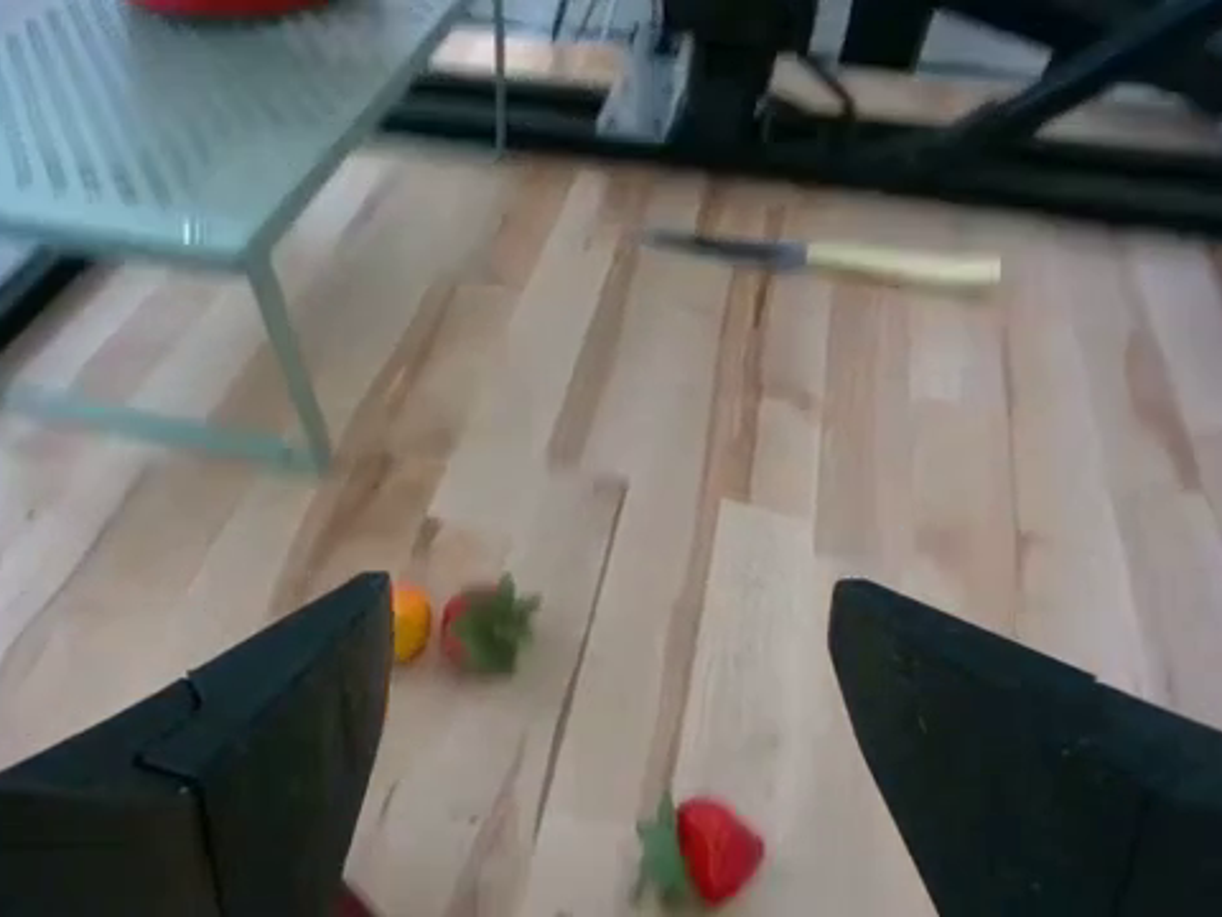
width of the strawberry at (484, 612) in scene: 0.034 metres
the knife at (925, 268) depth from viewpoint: 0.480 metres
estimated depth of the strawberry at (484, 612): 0.315 metres
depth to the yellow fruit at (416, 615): 0.326 metres
